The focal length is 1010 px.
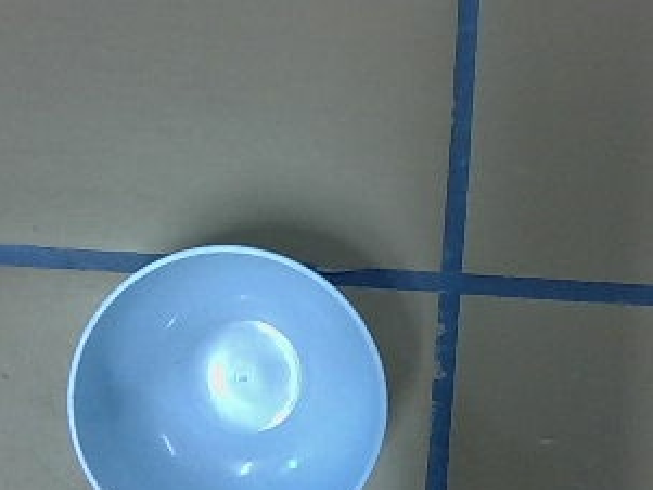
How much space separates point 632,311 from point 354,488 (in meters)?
0.158

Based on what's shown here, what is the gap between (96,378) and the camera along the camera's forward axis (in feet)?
1.488

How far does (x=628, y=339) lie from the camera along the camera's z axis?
0.477 meters

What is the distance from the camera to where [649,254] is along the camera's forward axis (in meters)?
0.473

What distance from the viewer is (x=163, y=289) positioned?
1.490 ft

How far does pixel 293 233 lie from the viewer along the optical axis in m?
0.486

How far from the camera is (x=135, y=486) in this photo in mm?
460

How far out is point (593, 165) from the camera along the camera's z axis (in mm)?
472

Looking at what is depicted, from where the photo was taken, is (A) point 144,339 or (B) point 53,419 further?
(B) point 53,419

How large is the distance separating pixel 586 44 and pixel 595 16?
1.4 centimetres

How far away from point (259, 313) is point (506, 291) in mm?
119

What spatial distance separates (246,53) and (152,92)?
0.158 ft

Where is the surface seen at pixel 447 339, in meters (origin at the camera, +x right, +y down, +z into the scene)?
(0.059, 0.046, 0.485)

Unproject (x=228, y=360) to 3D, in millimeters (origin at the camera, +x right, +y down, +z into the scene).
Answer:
(-47, 56, 488)

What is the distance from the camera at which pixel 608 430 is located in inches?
18.94

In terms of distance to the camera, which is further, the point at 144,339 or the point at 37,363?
the point at 37,363

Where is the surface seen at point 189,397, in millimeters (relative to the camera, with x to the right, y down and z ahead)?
(-65, 73, 490)

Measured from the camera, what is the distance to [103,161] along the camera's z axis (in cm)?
48.9

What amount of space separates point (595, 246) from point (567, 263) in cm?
1.6

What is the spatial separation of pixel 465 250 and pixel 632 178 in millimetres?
86
